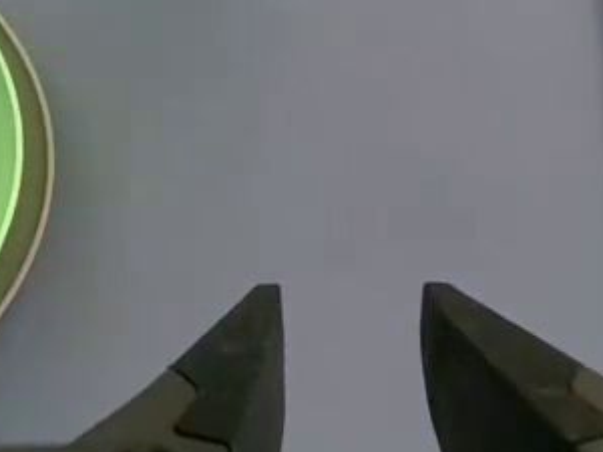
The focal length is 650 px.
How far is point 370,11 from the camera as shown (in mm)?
451

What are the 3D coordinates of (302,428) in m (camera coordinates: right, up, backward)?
(0.000, -0.104, -0.337)

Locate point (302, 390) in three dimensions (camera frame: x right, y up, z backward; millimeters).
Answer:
(0, -86, -343)

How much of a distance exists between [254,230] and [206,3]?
148mm

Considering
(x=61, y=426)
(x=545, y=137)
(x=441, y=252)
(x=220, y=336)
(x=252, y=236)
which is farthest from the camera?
(x=545, y=137)

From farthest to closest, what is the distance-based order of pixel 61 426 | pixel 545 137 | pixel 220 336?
pixel 545 137 → pixel 61 426 → pixel 220 336

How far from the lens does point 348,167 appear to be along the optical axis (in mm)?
400

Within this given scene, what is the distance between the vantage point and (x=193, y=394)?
6.7cm

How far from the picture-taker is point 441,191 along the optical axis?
0.423 metres

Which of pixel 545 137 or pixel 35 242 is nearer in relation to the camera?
pixel 35 242

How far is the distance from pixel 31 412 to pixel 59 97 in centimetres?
16.1

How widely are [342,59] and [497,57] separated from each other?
13.3cm

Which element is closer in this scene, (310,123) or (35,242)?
(35,242)

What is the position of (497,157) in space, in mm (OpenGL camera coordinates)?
(135, 47, -453)

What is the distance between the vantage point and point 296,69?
40.9 cm

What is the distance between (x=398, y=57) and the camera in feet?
1.466

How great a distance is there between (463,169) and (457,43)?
102mm

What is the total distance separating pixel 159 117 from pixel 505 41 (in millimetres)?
280

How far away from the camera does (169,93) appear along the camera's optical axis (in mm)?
369

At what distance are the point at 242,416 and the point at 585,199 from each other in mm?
464

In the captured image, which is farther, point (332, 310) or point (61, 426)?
point (332, 310)

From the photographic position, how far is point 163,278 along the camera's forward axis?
1.095ft

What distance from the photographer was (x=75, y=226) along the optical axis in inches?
12.75
